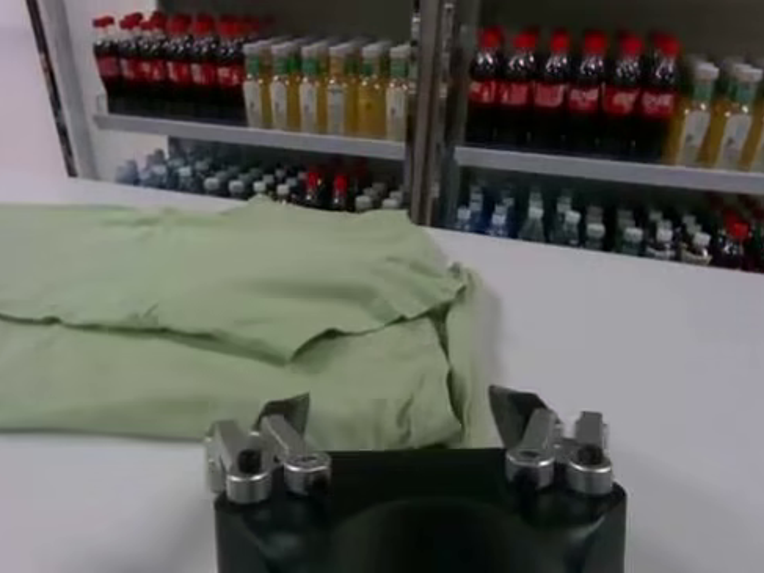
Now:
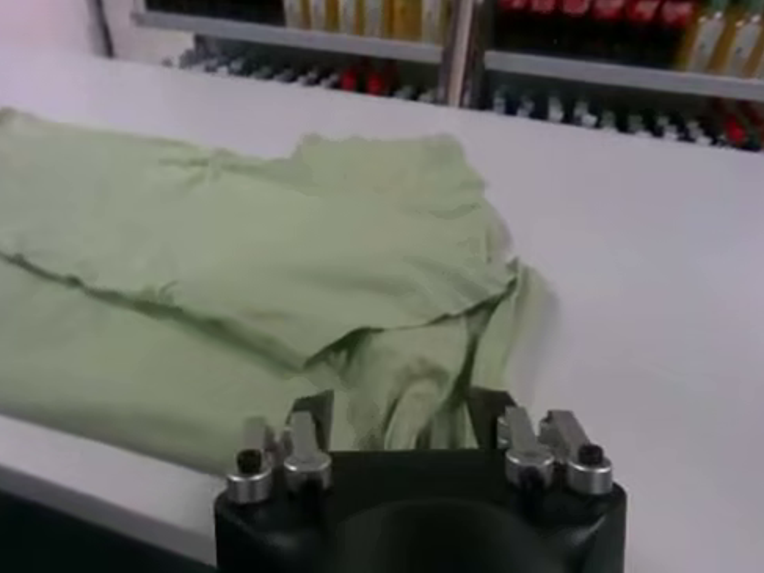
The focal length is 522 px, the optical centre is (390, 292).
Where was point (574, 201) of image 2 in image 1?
[501, 363]
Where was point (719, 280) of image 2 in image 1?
[727, 528]
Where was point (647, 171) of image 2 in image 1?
[614, 307]
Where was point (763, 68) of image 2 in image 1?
[759, 160]
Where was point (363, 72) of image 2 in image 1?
[331, 171]
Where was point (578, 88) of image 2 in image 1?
[559, 183]
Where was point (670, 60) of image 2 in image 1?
[656, 154]
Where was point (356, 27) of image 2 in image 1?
[319, 125]
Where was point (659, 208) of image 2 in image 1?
[629, 371]
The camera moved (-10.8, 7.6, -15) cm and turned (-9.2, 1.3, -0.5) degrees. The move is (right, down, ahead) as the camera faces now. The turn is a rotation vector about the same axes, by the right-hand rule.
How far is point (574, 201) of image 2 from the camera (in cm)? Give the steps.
In image 1: (501, 363)
Lens distortion: small
With the camera's turn undone = (501, 363) rotated by (9.2, -1.3, 0.5) degrees = (487, 280)
Parallax in x = 487 − 574 = -87 px
Pixels from centre = 487 − 390 = 97 px
Depth = (focal length × move right − pixels from centre × move ahead) / parallax = (522 × (-10.8) − 97 × (-15)) / (-87) = (-5637.6 − (-1455)) / (-87) = -4182.6 / (-87) = 48.1 cm
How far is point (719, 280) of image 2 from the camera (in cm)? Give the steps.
In image 1: (727, 528)
Lens distortion: small
With the camera's turn undone = (727, 528) rotated by (9.2, -1.3, 0.5) degrees = (691, 433)
Parallax in y = 433 − 280 = 153 px
Pixels from centre = 433 − 292 = 141 px
Depth = (focal length × move down − pixels from centre × move ahead) / parallax = (522 × 7.6 − 141 × (-15)) / 153 = (3967.2 − (-2115)) / 153 = 6082.2 / 153 = 39.8 cm
